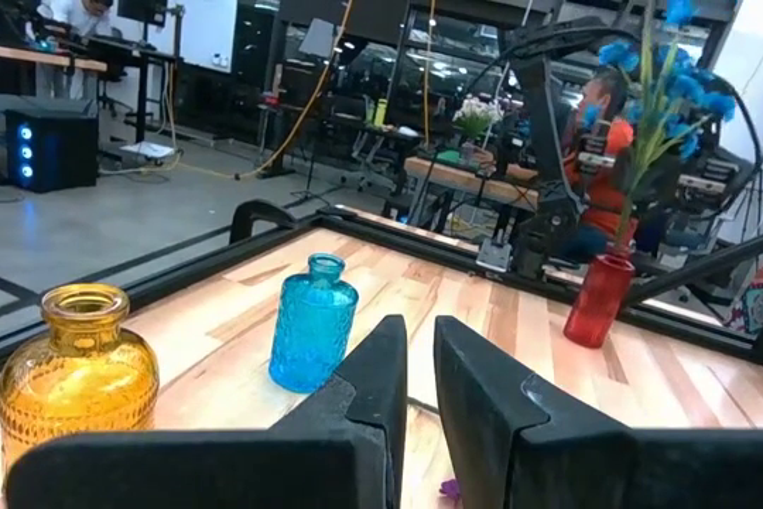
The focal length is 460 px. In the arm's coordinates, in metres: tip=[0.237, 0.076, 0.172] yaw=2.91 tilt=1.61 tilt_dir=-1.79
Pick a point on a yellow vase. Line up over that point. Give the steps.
Yellow vase: at (77, 375)
Where the gripper would land: below the image
Offset right in the image ≈ -0.124 m
Offset up in the image ≈ 0.073 m
Image right, in the arm's axes = (cos(yaw), sin(yaw)) = (cos(2.91), sin(2.91)) = (-0.973, 0.230)
Image up, in the arm's axes = (-sin(yaw), cos(yaw)) = (-0.230, -0.973)
Move = offset right * image right + offset up * image up = -0.124 * (-0.973, 0.230) + 0.073 * (-0.230, -0.973) = (0.104, -0.100) m
Target = tip + move = (0.237, 0.076) + (0.104, -0.100) = (0.341, -0.024) m
Distance to move = sqrt(0.104^2 + (-0.100)^2) = 0.144 m
Lined up to begin with (within 0.02 m)? 0.144 >= 0.02, so no
